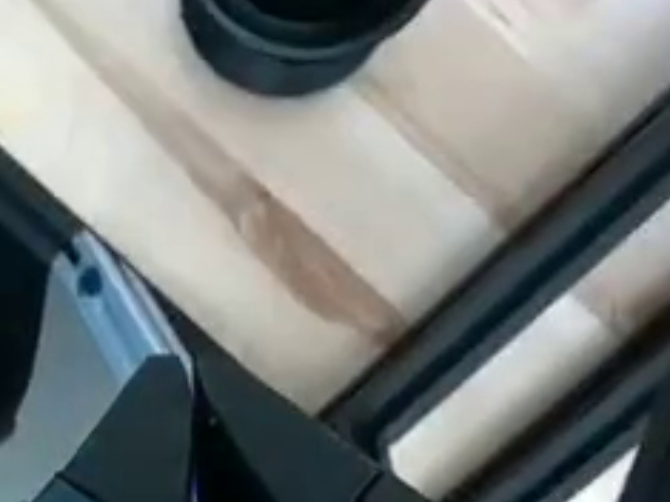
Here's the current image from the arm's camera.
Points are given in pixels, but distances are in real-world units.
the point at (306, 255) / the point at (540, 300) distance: 0.077 m
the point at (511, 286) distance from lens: 0.323 m
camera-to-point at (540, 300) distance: 0.323 m
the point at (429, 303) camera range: 0.339 m
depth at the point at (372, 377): 0.340 m
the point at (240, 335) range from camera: 0.339 m
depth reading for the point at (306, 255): 0.333 m
